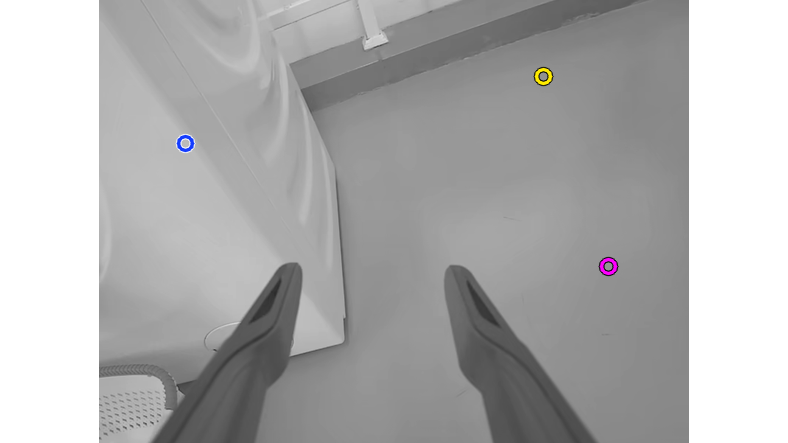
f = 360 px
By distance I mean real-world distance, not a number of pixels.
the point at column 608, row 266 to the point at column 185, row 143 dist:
46.0 centimetres
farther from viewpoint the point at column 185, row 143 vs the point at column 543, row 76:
The point at column 543, row 76
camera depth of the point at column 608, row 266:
44.4 centimetres
